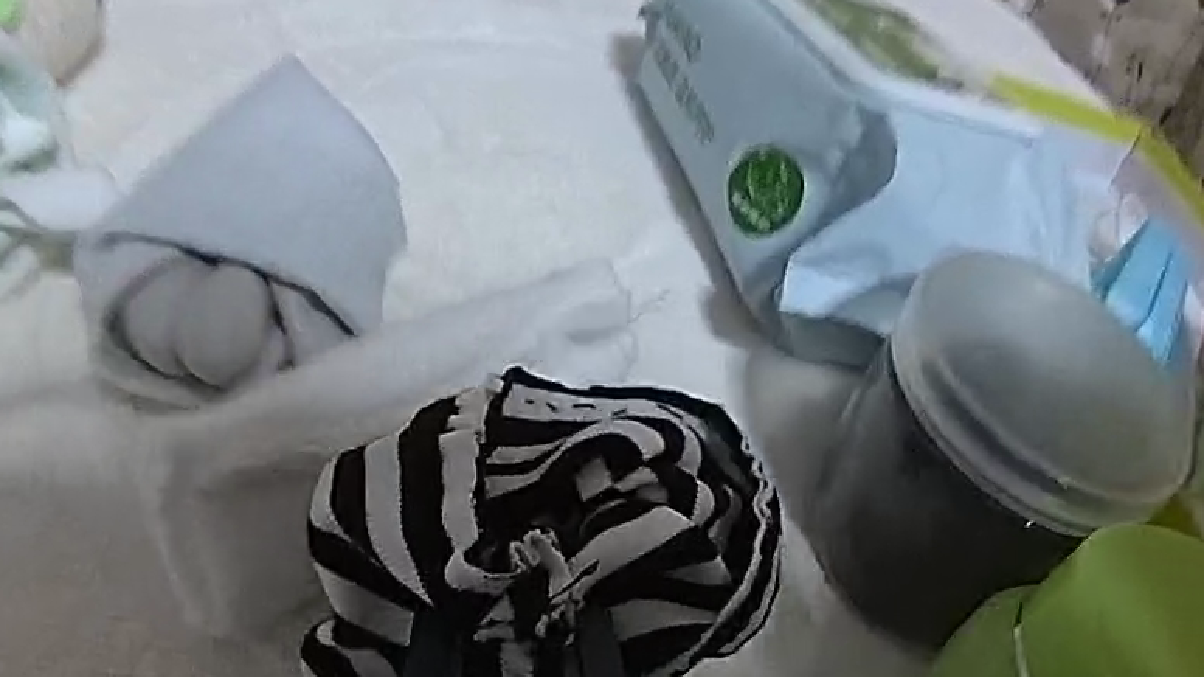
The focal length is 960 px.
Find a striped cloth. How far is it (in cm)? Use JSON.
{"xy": [523, 505], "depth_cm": 11.8}
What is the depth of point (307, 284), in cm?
17.2
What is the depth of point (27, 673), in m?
0.14
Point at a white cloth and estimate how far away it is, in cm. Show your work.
Pixel: (249, 252)
Endpoints: (108, 381), (379, 149)
Span in the image = √((379 - 108)² + (381 - 149)²) = 357 px
Real span ≈ 6.9 cm
Depth = focal length × real span / span in the image = 960 × 6.9 / 357 = 18.6 cm
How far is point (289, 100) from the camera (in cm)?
19.1
